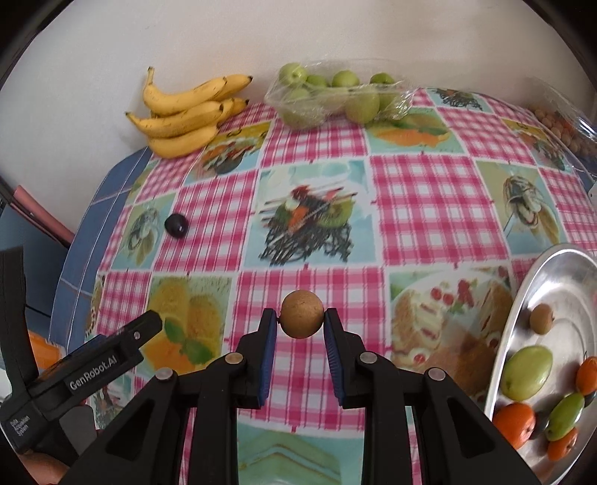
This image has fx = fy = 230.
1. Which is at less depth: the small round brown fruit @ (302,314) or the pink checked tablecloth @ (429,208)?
Comparing the small round brown fruit @ (302,314) with the pink checked tablecloth @ (429,208), the nearer to the camera is the small round brown fruit.
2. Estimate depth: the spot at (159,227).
From the viewpoint of this photo, the spot at (159,227) is 26.5 centimeters away.
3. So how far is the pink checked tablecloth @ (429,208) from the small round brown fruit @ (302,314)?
The distance of the pink checked tablecloth @ (429,208) from the small round brown fruit @ (302,314) is about 14.9 centimeters.
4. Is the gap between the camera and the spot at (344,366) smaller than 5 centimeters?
No
